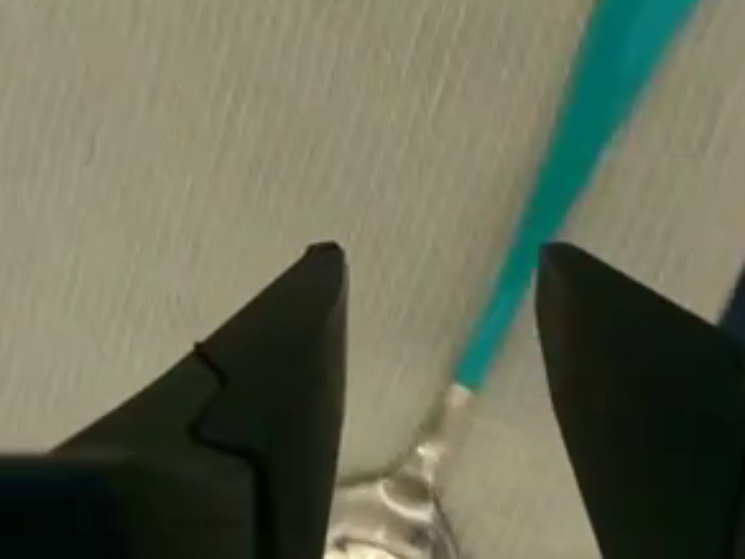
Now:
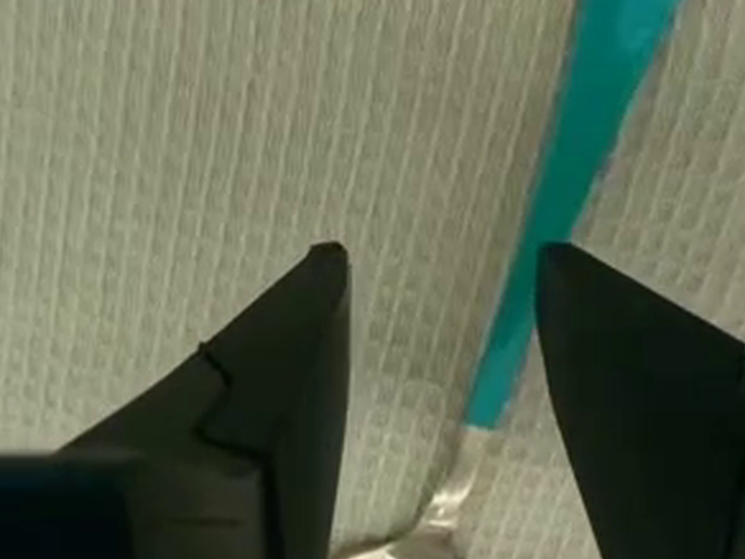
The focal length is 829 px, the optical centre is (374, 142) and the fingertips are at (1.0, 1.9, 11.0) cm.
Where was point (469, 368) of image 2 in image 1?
[458, 337]
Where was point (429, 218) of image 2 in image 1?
[434, 211]
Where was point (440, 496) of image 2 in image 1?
[424, 448]
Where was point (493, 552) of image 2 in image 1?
[464, 498]
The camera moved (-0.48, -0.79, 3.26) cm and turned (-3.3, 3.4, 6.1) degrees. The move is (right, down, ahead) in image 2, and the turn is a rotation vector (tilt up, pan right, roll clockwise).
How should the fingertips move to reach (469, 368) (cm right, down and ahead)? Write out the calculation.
In image 1: (458, 337)
Lens distortion: small
Corrected for the turn = (458, 337) rotated by (3.3, -3.4, -6.1) degrees = (425, 279)
Shift in y = 279 − 368 = -89 px
Pixels from centre = 279 − 142 = 137 px
Depth = (focal length × move down − pixels from centre × move ahead) / shift = (829 × (-0.79) − 137 × 3.26) / (-89) = (-654.91 − 446.62) / (-89) = -1101.53 / (-89) = 12.4 cm
Right of the camera = (x − centre x) × depth / focal length = (469 − 374) × 12.4 / 829 = 1.4 cm
Down from the camera = (y − centre y) × depth / focal length = (368 − 142) × 12.4 / 829 = 3.4 cm
Offset = (right, down, depth) − fingertips = (1.4, 3.4, 12.4) − (1.0, 1.9, 11.0) = (0.4, 1.5, 1.4) cm
Would the fingertips close on that exact spot? no
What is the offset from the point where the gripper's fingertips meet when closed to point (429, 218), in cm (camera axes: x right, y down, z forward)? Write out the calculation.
In image 1: (434, 211)
Lens distortion: small
Corrected for the turn = (434, 211) rotated by (3.3, -3.4, -6.1) degrees = (389, 159)
Shift in y = 159 − 218 = -59 px
Pixels from centre = 159 − 142 = 17 px
Depth = (focal length × move down − pixels from centre × move ahead) / shift = (829 × (-0.79) − 17 × 3.26) / (-59) = (-654.91 − 55.42) / (-59) = -710.33 / (-59) = 12.0 cm
Right of the camera = (x − centre x) × depth / focal length = (429 − 374) × 12.0 / 829 = 0.8 cm
Down from the camera = (y − centre y) × depth / focal length = (218 − 142) × 12.0 / 829 = 1.1 cm
Offset = (right, down, depth) − fingertips = (0.8, 1.1, 12.0) − (1.0, 1.9, 11.0) = (-0.2, -0.8, 1.0) cm
Would the fingertips close on that exact spot? maybe
